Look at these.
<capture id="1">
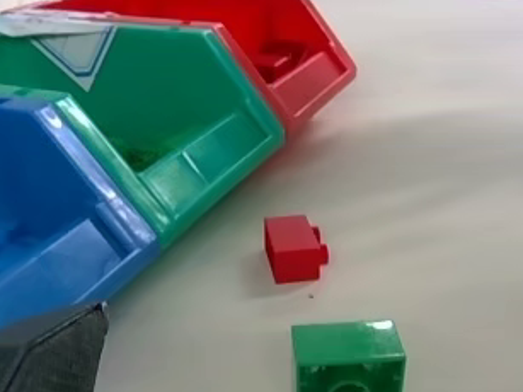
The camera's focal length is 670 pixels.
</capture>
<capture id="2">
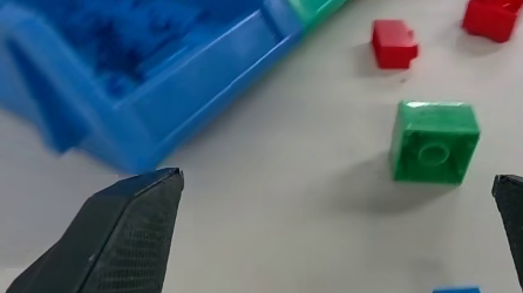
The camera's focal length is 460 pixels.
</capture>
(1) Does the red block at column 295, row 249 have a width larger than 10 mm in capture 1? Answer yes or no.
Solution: Yes.
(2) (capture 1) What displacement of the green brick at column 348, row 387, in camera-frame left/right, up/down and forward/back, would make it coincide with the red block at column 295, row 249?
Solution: Left: 14 mm / up: 46 mm / forward: 81 mm.
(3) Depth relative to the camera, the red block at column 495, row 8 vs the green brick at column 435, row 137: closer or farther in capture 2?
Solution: Farther.
